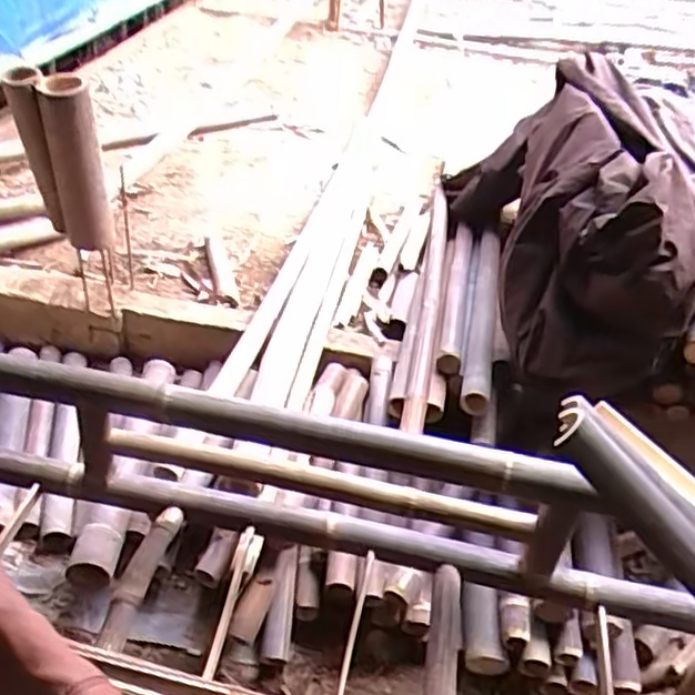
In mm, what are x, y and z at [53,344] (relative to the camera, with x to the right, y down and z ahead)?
(-787, -7, 1914)

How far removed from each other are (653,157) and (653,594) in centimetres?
84.1

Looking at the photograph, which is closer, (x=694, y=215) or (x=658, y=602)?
(x=658, y=602)

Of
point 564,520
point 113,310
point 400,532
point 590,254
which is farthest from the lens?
point 113,310

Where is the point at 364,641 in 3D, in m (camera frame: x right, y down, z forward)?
(0.036, 0.606, 1.475)

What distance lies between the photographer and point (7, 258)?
1991 mm

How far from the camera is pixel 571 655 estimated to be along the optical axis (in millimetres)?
1371

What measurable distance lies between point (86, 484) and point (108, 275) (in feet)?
2.798

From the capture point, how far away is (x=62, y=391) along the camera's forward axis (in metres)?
1.184

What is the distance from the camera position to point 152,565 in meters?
1.211

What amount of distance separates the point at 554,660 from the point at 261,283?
124.7cm

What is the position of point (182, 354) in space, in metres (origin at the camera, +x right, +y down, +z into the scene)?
(-0.442, 0.019, 1.918)

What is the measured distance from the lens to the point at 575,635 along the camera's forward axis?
55.58 inches

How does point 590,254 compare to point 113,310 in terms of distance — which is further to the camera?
point 113,310

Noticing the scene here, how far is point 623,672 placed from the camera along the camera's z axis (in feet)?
4.628

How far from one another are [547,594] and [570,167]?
89.4 centimetres

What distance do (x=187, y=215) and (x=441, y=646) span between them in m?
1.596

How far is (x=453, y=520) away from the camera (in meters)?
1.215

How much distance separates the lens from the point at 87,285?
6.257 feet

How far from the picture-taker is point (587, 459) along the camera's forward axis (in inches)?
34.20

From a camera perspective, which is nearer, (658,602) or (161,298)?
(658,602)

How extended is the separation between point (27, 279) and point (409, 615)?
129.8 cm

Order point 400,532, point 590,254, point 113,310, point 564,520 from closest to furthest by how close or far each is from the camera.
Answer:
point 564,520
point 400,532
point 590,254
point 113,310
